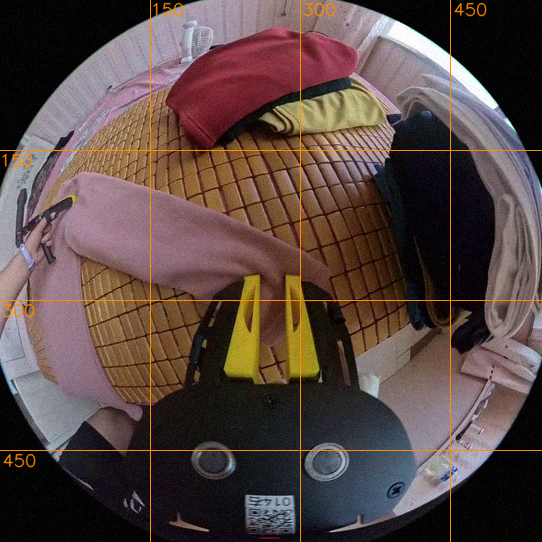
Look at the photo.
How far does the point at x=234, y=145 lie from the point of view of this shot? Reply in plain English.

Around 18 centimeters.

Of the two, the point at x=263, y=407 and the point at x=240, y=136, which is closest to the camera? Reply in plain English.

The point at x=263, y=407 sits closer.

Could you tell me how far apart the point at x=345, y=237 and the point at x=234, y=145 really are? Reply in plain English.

Roughly 21 centimeters in a straight line.

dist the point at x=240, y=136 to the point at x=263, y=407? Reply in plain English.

~30 centimeters

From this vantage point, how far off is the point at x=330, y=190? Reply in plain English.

Somewhere near 19 centimeters.

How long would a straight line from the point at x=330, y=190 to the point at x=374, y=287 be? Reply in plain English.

Straight line: 14 centimeters.

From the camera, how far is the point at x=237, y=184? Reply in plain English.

About 18 centimeters from the camera.

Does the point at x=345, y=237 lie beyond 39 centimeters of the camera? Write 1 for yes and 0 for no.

0

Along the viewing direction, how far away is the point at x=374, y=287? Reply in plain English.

About 18 centimeters.

